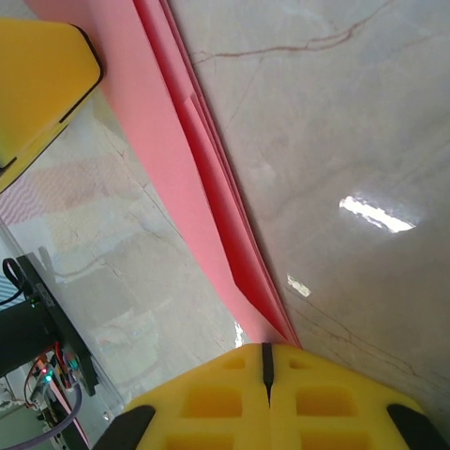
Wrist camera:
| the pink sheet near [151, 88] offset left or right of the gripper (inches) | left: 1 |
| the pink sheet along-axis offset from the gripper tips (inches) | 1 |
